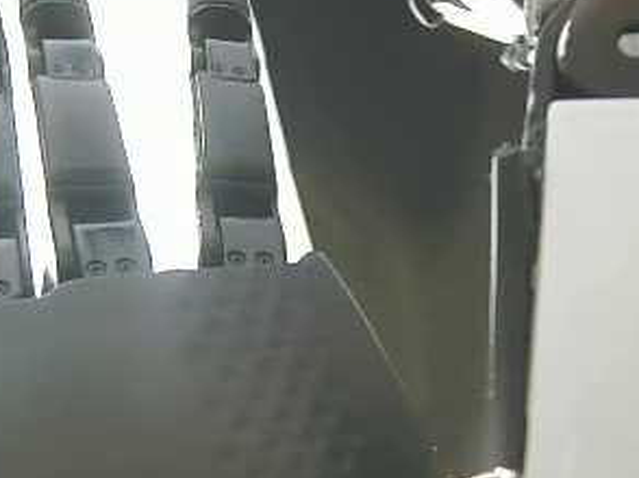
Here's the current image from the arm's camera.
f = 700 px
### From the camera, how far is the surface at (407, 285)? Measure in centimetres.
108.8 centimetres

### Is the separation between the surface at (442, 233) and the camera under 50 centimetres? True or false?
False

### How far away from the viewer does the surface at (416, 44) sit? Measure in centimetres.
102.6 centimetres

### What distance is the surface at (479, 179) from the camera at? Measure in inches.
42.6 inches

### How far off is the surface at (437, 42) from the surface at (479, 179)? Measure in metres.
0.213 metres

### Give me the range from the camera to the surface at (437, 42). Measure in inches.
40.5 inches

